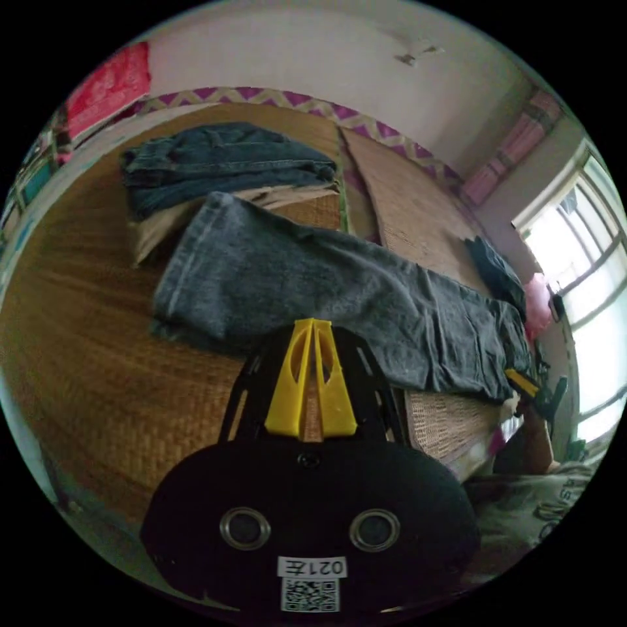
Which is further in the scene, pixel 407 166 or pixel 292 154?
pixel 407 166

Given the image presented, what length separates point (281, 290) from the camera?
8.38 inches

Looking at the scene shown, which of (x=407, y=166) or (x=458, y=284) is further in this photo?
(x=407, y=166)

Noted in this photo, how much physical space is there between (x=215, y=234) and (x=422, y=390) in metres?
0.351

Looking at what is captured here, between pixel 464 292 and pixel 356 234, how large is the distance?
337 millimetres

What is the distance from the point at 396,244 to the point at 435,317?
178mm

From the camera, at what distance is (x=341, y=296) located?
243 mm

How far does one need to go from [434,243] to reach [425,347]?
379 mm

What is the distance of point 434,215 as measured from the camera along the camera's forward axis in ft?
1.998

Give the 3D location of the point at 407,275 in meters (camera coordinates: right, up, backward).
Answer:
(0.171, 0.080, -0.321)

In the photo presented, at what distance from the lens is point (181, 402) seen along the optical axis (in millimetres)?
139

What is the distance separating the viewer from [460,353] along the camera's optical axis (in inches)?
12.20

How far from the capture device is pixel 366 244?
0.944ft

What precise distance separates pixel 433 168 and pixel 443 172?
0.397 ft

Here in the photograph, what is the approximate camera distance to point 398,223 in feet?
1.379

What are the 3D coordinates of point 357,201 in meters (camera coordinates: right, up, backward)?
(0.104, 0.300, -0.417)

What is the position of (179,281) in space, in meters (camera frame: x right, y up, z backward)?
(-0.134, 0.036, -0.149)

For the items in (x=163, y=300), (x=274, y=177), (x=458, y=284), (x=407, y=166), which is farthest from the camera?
(x=407, y=166)

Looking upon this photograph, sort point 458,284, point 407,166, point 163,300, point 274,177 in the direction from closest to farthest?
point 163,300 → point 274,177 → point 458,284 → point 407,166

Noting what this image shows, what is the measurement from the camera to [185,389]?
0.478ft

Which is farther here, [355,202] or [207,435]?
[355,202]

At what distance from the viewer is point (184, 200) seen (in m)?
0.170

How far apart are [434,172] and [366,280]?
202.5cm
